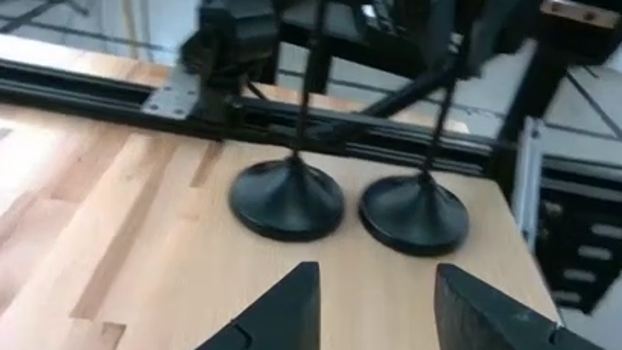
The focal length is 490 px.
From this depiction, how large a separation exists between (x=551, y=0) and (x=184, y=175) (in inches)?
15.58

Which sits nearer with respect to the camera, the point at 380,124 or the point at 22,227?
the point at 22,227

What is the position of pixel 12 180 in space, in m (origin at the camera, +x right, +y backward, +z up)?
(-0.290, -0.495, -0.006)

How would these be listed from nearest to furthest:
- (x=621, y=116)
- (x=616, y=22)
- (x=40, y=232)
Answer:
(x=616, y=22) → (x=40, y=232) → (x=621, y=116)

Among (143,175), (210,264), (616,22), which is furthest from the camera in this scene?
(143,175)

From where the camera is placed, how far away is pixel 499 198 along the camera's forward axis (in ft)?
1.122

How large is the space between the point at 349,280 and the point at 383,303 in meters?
0.022

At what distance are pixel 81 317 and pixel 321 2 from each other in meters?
0.291

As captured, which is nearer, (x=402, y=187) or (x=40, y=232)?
(x=402, y=187)

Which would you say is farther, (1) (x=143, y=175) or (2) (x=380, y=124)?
(2) (x=380, y=124)

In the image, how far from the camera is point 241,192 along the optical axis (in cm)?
28.4

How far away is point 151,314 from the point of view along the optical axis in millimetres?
391

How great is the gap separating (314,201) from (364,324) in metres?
0.079

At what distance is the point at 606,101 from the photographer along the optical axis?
3006mm

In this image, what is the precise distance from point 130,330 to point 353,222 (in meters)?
0.204

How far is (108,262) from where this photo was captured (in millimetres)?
428

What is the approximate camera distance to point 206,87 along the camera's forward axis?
58.3 cm

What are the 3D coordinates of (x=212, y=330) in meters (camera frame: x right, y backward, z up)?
(-0.043, -0.213, -0.068)

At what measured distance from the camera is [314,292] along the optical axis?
0.295 ft

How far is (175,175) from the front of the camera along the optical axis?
54.4 cm

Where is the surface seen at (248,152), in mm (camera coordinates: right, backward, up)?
(-74, -603, 26)

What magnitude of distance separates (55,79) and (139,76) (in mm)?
105

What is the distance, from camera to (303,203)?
0.910 feet
